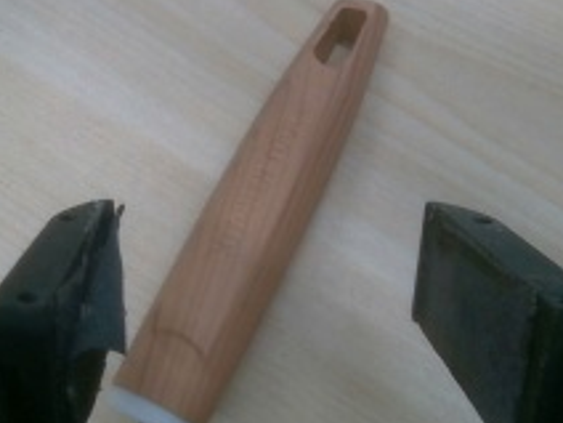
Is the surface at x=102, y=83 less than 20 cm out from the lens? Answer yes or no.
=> yes
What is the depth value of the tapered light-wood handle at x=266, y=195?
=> about 13.7 cm
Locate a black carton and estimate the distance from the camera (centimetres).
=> black carton not found
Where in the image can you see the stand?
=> not in this picture
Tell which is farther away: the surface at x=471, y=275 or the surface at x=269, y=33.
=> the surface at x=269, y=33
